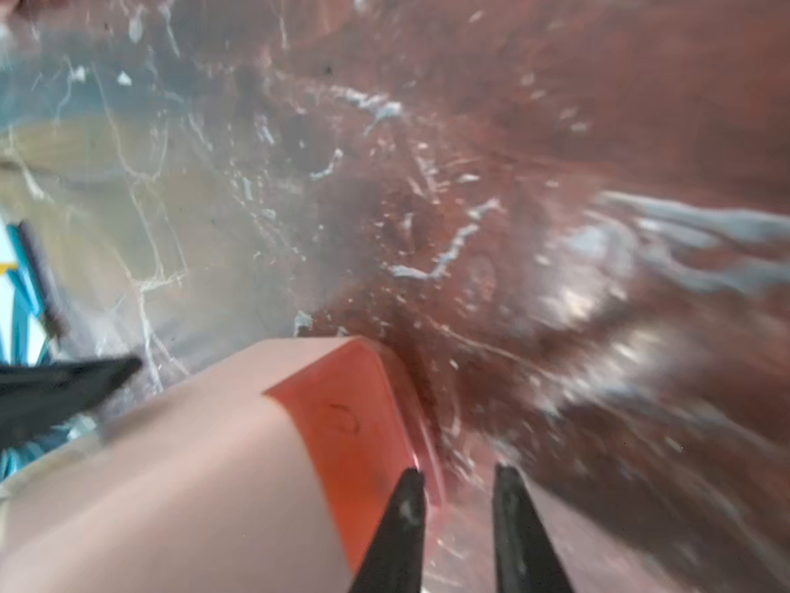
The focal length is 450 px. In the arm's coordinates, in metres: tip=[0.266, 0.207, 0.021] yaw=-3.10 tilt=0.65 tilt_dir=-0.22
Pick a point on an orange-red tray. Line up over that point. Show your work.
Orange-red tray: pixel (353, 430)
Going straight down, the gripper lands at: (494, 450)
Gap right in the picture ≈ -0.024 m
Gap up in the picture ≈ 0.007 m
Picture right, in the arm's axes = (cos(yaw), sin(yaw)) = (cos(-3.10), sin(-3.10)) = (-0.999, -0.042)
Picture up, in the arm's axes = (-sin(yaw), cos(yaw)) = (0.042, -0.999)
Move = gap right × picture right + gap up × picture up = -0.024 × (-0.999, -0.042) + 0.007 × (0.042, -0.999) = (0.024, -0.006) m
New position = tip + move = (0.266, 0.207) + (0.024, -0.006) = (0.290, 0.201) m
Length of the move = √(0.024² + (-0.006)²) = 0.025 m
Lined up before moving (within 0.02 m)? 0.025 ≥ 0.02, so no
